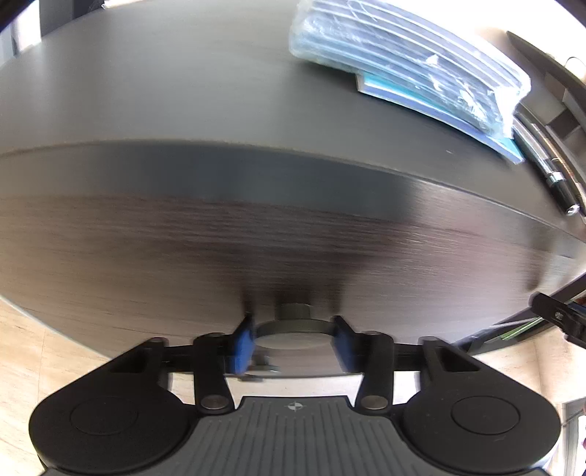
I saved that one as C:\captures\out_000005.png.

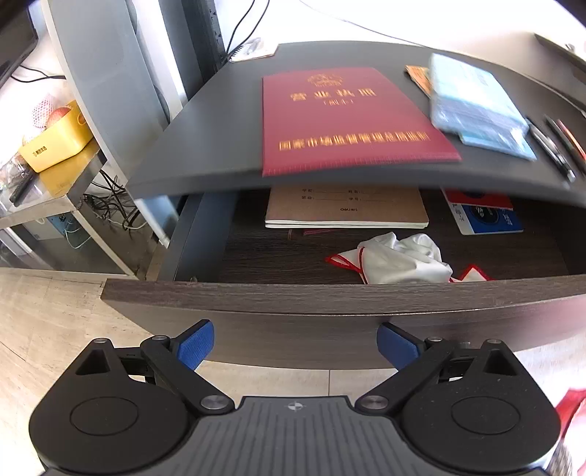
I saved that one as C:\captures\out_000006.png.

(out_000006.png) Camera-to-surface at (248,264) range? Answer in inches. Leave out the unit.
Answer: 12.2
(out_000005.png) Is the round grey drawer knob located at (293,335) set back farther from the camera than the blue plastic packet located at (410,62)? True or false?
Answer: true
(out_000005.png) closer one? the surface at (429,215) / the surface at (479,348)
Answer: surface at (429,215)
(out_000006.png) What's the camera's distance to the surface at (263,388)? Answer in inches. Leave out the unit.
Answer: 25.9
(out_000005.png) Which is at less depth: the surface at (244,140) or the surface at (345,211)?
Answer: surface at (244,140)
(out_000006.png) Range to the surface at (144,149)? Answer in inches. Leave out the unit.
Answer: 17.6
